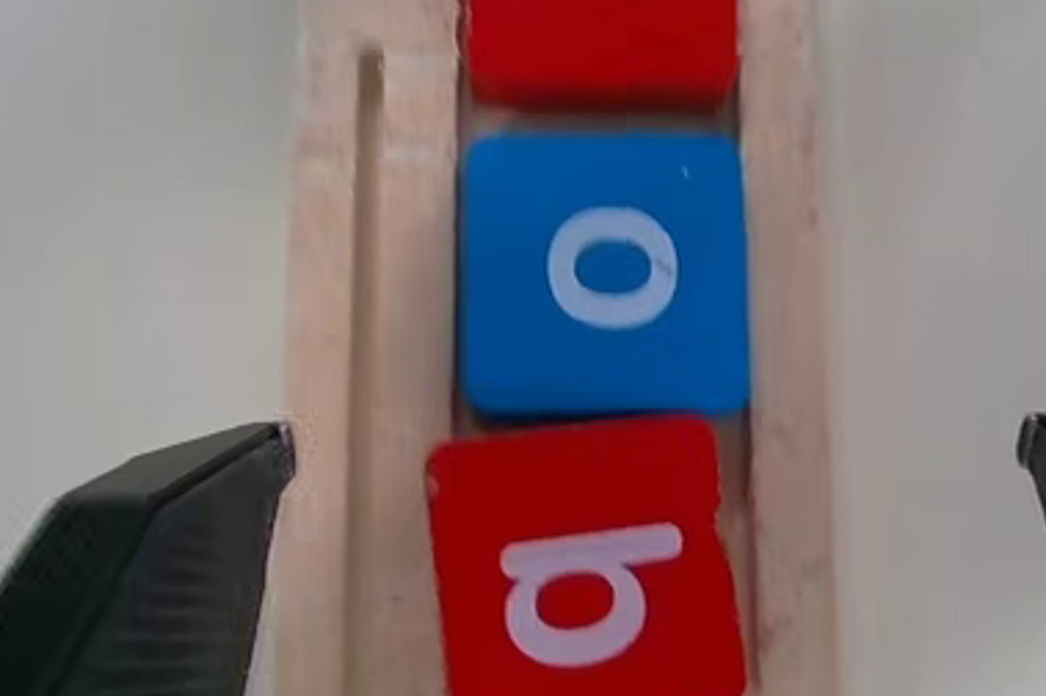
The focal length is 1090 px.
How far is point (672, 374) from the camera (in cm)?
11.5
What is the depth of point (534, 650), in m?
0.106
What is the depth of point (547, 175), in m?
0.118
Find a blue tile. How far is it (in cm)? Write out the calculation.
Pixel: (605, 241)
Edges: (462, 274), (746, 274)
Size in pixels = 746 - 462 = 284 px
Physical size ≈ 3.0 cm
Distance = focal length × physical size / size in pixels = 1090 × 3.0 / 284 = 11.5 cm
